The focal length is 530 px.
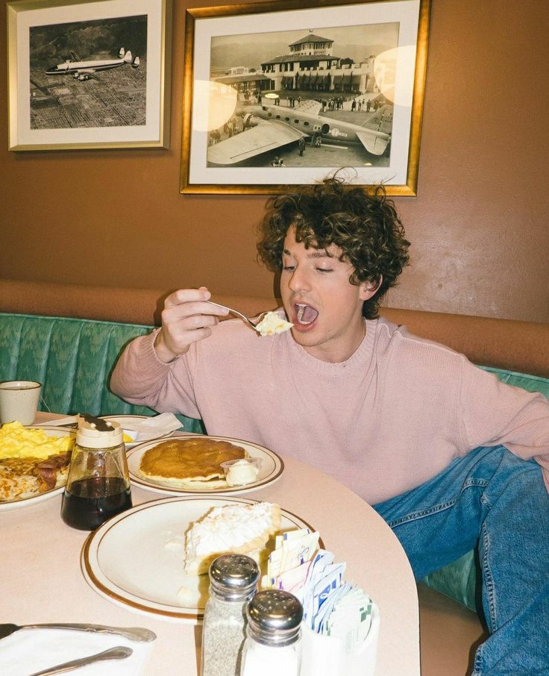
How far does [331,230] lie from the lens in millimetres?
1725

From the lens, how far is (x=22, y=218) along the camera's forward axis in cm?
287

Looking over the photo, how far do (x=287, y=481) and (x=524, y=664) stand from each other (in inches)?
20.9

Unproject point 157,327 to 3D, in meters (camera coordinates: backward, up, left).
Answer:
(-2.31, 0.05, 0.51)

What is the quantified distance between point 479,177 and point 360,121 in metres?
0.55

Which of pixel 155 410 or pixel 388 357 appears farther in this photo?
pixel 155 410

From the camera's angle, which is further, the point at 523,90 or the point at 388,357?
the point at 523,90

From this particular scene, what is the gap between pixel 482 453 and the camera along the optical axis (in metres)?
1.54

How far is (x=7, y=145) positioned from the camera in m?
2.87

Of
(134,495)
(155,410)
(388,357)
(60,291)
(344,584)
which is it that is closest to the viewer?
(344,584)

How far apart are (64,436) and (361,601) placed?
93cm

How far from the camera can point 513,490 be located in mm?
1266

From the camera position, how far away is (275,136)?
2.37m

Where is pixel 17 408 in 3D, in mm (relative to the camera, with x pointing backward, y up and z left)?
(-1349, -181, 659)

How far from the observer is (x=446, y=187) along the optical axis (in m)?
2.22

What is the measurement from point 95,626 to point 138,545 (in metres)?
0.21

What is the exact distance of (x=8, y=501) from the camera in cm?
94

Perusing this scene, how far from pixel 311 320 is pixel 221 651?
4.10ft

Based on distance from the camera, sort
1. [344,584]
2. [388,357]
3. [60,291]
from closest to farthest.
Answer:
[344,584]
[388,357]
[60,291]

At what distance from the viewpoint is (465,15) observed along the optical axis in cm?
213

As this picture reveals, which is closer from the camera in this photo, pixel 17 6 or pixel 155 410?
pixel 155 410

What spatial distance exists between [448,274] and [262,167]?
3.15 feet

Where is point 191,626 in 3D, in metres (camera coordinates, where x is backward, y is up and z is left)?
(-0.66, -0.36, 0.10)
